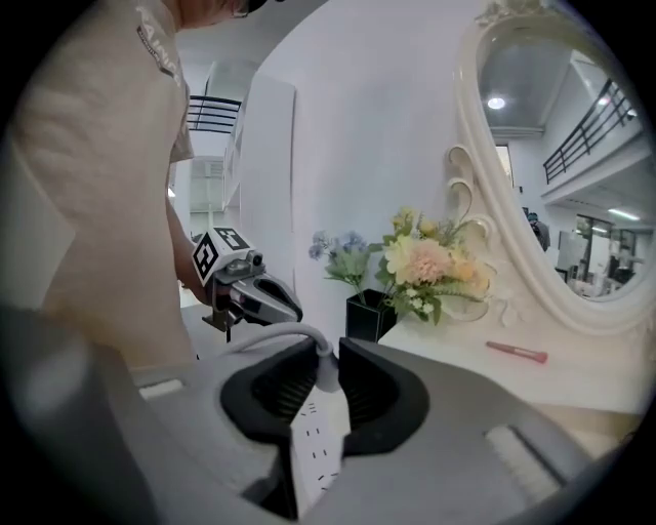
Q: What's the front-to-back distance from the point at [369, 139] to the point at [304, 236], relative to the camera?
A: 31.7cm
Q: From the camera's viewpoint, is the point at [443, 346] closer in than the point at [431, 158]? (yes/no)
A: yes
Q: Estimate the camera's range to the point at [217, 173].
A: 227.6cm
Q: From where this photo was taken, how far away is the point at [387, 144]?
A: 34.6cm
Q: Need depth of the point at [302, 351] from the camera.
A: 8.8cm
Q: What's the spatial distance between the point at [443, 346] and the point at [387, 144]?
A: 48.0cm
